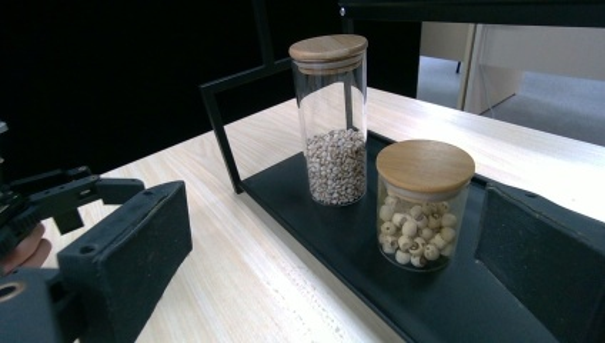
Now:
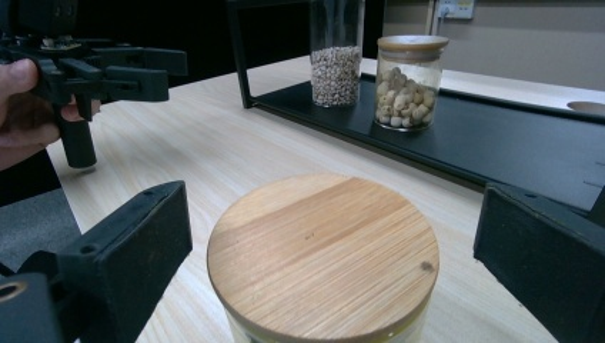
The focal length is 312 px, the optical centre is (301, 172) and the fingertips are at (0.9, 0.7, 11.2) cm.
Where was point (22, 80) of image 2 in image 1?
out of view
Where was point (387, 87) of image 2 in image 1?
[391, 210]
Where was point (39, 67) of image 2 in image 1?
out of view
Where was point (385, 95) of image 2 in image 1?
[390, 221]
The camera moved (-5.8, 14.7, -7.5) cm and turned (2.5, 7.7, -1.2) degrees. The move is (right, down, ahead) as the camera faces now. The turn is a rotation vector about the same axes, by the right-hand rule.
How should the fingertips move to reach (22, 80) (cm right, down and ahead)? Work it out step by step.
Match in image 1: out of view, so can't triangulate
Estimated depth ≈ 23.3 cm
Right of the camera ≈ -21.1 cm
Down from the camera ≈ -6.9 cm
From the fingertips = (right, down, depth) - fingertips = (-21.1, -6.9, 23.3) - (0.9, 0.7, 11.2) = (-22.0, -7.6, 12.1) cm
If I closed now, would that point be between the fingertips? no
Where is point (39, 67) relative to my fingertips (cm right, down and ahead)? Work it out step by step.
Match in image 1: out of view, so can't triangulate
Estimated depth ≈ 23.7 cm
Right of the camera ≈ -20.2 cm
Down from the camera ≈ -8.0 cm
From the fingertips = (right, down, depth) - fingertips = (-20.2, -8.0, 23.7) - (0.9, 0.7, 11.2) = (-21.1, -8.7, 12.5) cm
If I closed now, would that point be between the fingertips? no
